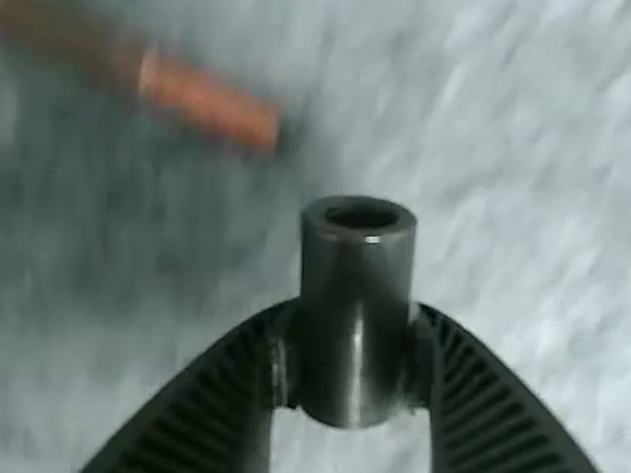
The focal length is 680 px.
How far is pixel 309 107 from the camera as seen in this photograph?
5.85 inches

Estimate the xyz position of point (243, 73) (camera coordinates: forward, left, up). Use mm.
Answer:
(148, 16, 36)

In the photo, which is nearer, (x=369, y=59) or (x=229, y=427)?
(x=229, y=427)

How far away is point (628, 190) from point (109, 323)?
0.385 ft

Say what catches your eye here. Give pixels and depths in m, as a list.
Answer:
- black sleeve (357, 283): 0.104 m

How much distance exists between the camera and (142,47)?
148 millimetres

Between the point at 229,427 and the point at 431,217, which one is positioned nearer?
the point at 229,427

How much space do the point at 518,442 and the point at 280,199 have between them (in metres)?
0.078

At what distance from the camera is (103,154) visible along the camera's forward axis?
0.149 m

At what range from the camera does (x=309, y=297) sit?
109mm

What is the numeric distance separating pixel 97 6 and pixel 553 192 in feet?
0.351

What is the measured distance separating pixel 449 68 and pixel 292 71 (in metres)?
0.035

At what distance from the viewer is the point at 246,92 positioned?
0.487ft

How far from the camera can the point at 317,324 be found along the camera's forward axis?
0.109m

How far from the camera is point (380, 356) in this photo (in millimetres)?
110

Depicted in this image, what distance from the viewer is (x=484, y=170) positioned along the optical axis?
0.487 ft

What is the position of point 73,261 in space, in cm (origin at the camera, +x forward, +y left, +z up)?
(14.9, 5.0, -0.5)
